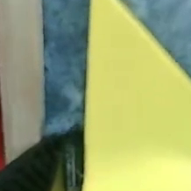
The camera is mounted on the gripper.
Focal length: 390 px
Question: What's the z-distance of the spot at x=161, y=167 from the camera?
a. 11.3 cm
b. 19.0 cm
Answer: a.

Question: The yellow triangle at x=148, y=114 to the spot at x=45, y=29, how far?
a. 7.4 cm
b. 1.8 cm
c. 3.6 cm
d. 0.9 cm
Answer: c.

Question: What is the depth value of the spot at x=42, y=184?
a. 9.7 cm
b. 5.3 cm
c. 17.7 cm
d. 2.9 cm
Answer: a.

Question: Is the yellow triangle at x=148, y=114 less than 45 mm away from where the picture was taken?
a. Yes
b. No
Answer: b.

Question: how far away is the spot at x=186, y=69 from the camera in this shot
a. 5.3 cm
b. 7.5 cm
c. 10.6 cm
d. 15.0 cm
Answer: c.

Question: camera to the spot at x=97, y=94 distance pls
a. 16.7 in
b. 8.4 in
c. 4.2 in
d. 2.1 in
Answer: c.

